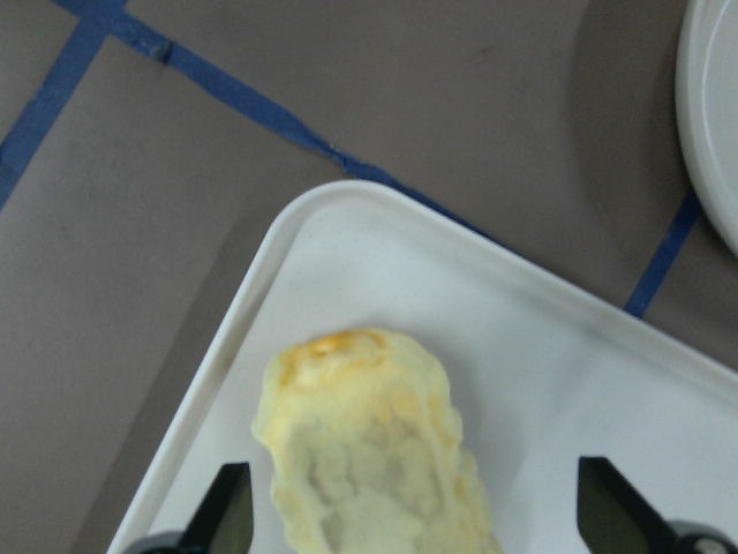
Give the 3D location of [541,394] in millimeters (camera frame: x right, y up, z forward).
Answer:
(70, -51, 224)

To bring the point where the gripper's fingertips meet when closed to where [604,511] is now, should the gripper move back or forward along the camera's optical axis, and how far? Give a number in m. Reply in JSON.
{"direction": "back", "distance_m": 0.032}

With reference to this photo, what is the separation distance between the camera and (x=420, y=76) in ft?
0.676

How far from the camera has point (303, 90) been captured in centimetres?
19.9

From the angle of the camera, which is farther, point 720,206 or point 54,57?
point 720,206

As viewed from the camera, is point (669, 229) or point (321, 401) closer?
point (321, 401)

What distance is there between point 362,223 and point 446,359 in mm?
65

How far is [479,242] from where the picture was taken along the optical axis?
8.10 inches

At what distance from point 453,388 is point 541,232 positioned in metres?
0.074

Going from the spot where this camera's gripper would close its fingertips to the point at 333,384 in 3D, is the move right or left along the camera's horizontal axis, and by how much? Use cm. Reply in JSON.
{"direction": "left", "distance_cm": 2.4}

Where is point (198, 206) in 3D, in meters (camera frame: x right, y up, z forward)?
(-0.065, 0.025, 0.195)

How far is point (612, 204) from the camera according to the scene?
22.5 cm

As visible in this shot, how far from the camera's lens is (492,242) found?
21.7cm

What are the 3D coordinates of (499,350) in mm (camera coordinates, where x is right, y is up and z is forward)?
(51, -32, 219)

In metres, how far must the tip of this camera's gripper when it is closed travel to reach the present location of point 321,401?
0.036

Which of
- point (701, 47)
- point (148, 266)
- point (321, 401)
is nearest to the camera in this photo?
point (321, 401)

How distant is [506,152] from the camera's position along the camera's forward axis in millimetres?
215

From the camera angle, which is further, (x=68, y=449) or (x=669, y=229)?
(x=669, y=229)

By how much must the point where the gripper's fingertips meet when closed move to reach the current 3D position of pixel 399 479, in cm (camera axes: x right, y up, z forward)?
(-0.3, -0.6, 1.1)

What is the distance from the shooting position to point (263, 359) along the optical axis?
0.202m

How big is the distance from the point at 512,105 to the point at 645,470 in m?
0.170

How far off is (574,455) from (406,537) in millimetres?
96

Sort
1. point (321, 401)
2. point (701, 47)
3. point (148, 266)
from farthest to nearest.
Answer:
1. point (701, 47)
2. point (148, 266)
3. point (321, 401)

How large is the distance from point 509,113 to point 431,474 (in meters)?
0.140

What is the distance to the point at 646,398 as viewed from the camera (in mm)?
234

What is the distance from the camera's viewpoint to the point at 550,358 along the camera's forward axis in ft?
0.734

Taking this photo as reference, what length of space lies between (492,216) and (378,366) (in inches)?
3.25
